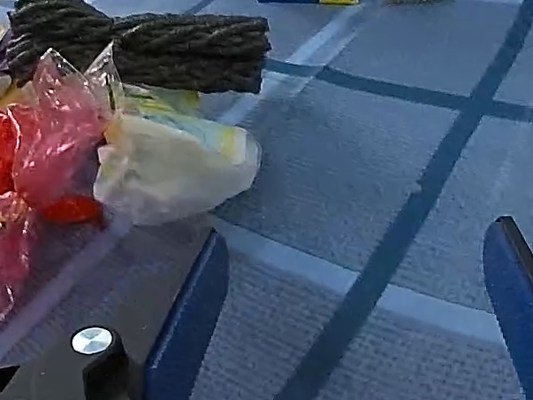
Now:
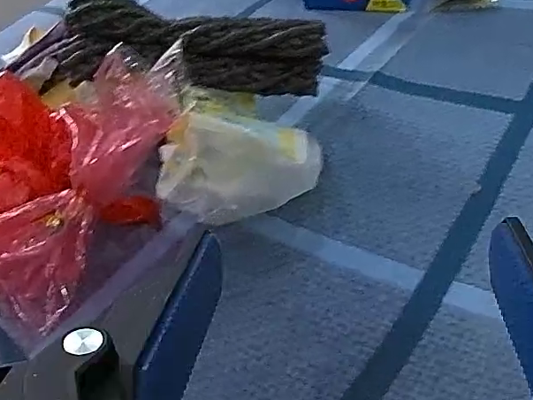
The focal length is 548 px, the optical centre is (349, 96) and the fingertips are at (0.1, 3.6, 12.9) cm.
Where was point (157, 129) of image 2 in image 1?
[92, 132]
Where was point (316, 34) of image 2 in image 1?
[258, 31]
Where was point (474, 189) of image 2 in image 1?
[414, 189]
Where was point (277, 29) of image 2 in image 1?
[219, 26]
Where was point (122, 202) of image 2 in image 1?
[65, 202]
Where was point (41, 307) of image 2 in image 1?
out of view
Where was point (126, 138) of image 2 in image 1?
[63, 141]
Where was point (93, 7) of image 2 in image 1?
[37, 7]
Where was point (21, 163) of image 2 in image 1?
out of view
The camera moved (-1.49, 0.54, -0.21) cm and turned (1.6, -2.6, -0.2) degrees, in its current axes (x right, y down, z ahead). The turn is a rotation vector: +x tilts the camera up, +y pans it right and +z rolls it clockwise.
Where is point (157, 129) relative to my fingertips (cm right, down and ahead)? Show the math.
Match in image 1: (92, 132)
Lens distortion: too large to triangulate
Depth by eye: about 17.4 cm
Right of the camera: about -6.4 cm
Down from the camera: about 1.1 cm
From the fingertips = (right, down, depth) - fingertips = (-6.4, 1.1, 17.4) - (0.1, 3.6, 12.9) = (-6.5, -2.5, 4.5) cm
Between the fingers? no
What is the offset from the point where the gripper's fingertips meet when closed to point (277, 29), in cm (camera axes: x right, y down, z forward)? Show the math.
Match in image 1: (219, 26)
Lens distortion: too large to triangulate
Depth by eye: about 23.9 cm
Right of the camera = (x - centre x) * depth / focal length = (277 - 349) * 23.9 / 548 = -3.1 cm
Down from the camera = (y - centre y) * depth / focal length = (29 - 96) * 23.9 / 548 = -2.9 cm
From the fingertips = (right, down, depth) - fingertips = (-3.1, -2.9, 23.9) - (0.1, 3.6, 12.9) = (-3.2, -6.5, 11.0) cm
Between the fingers? no
